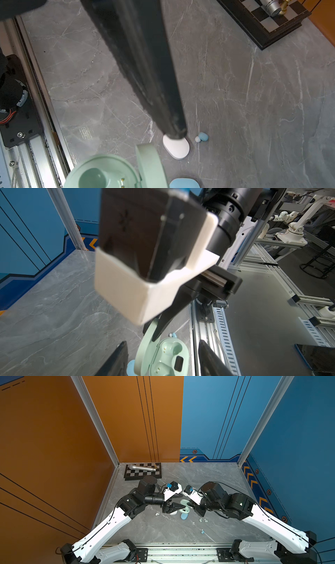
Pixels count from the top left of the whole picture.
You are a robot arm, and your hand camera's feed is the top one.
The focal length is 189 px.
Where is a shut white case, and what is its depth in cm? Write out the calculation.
Pixel: (176, 147)
Edges: (164, 145), (189, 150)
Span in the image = sqrt((189 - 164)**2 + (150 - 145)**2) = 25 px
Actual span ~ 5.0 cm
Depth = focal length * actual span / span in the image = 189 * 5.0 / 25 = 37.8 cm
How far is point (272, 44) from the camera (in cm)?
49.8
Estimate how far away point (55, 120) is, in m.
0.398
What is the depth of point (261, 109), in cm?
43.4
